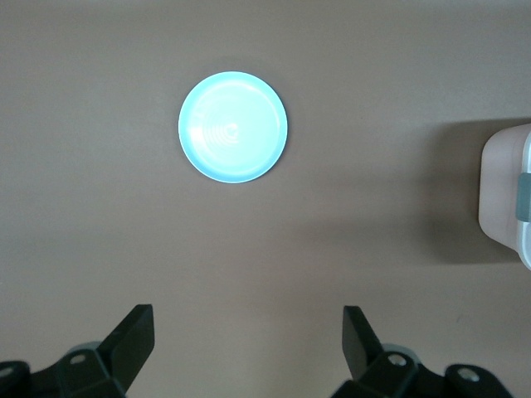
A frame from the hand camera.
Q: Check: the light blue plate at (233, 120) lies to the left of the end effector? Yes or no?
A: yes
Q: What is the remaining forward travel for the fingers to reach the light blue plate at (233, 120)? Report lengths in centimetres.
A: 40.5 centimetres
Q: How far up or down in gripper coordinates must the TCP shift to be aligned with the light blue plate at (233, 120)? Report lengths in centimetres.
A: up by 16.8 centimetres
